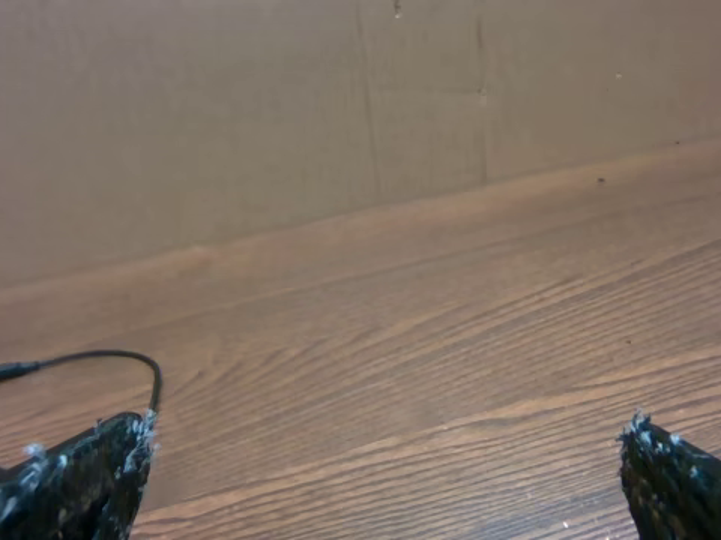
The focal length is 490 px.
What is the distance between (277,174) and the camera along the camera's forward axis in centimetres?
59.4

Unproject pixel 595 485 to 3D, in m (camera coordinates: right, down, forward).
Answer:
(0.128, 0.117, 0.256)

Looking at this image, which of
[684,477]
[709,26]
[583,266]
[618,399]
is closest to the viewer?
[684,477]

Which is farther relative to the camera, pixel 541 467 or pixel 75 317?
pixel 75 317

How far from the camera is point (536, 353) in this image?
351 millimetres

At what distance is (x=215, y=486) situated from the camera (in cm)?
29.8

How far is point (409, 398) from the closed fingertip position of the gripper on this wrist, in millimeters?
247

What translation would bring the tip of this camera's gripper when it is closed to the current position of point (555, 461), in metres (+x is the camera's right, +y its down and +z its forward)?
(0.107, 0.076, 0.177)

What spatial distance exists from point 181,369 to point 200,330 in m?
0.051

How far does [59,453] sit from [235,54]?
530 millimetres

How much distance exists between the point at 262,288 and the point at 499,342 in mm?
243

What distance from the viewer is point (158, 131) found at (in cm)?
55.0

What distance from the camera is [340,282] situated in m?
0.482

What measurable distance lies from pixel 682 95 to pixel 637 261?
372 mm

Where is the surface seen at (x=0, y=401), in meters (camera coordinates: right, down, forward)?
(-0.286, 0.105, 0.404)

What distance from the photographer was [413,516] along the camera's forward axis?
10.20 inches

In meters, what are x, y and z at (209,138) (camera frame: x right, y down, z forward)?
(-0.169, -0.148, 0.562)

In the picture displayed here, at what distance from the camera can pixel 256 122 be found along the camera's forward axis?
1.850 feet

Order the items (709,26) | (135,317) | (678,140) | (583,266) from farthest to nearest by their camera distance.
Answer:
(678,140) > (709,26) > (135,317) > (583,266)

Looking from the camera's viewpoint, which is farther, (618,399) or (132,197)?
(132,197)

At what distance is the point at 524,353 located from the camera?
35.3 centimetres

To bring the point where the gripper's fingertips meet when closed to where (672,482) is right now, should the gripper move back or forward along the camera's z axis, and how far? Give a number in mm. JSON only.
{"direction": "back", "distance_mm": 19}

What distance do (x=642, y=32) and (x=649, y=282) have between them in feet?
1.276

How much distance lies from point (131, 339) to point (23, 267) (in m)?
0.239

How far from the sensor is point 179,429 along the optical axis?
344 mm

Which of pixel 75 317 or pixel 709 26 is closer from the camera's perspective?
pixel 75 317

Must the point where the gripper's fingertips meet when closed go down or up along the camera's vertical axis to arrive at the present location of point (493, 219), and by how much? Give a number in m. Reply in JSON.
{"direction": "up", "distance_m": 0.092}
